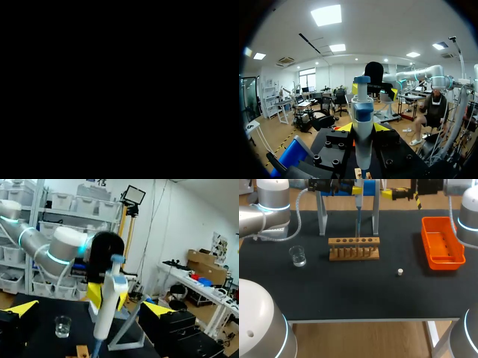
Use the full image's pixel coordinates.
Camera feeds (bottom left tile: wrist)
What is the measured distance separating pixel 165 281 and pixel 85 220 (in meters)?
2.035

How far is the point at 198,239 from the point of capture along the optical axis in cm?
330.9

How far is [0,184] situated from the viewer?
1.157m

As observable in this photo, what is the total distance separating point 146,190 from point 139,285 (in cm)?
191.2

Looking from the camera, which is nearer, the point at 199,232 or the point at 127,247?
the point at 127,247

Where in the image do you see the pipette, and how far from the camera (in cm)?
(105, 315), 19.9 cm

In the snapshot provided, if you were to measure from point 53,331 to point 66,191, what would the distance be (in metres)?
2.211

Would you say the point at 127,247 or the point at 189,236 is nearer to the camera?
the point at 127,247

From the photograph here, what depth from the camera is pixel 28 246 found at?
1.410 ft

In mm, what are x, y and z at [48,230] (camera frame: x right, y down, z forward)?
(-889, -477, 1570)

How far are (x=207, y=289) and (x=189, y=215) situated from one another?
6.621 ft

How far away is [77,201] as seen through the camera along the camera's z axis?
167.5 cm

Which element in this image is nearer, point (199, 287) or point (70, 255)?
point (70, 255)

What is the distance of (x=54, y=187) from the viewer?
1.871 metres

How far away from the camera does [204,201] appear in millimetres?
3077

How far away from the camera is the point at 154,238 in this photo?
2796 millimetres

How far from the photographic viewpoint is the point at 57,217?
194.0 cm

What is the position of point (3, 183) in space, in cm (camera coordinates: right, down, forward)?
(-155.6, -117.9, 117.7)
